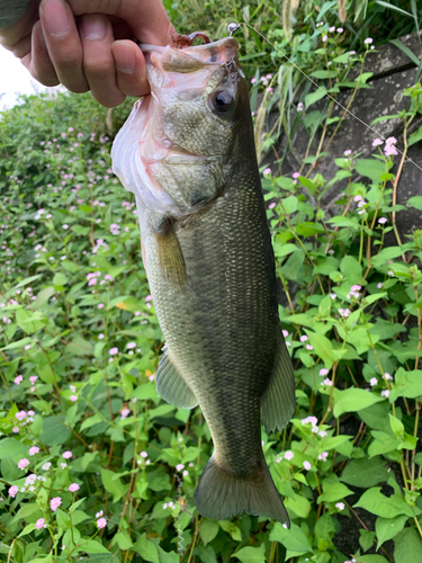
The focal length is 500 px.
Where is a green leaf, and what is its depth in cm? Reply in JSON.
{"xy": [352, 400], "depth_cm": 53.3}
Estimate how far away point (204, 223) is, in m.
0.441
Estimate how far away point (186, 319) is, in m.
0.455
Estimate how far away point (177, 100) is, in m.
0.434
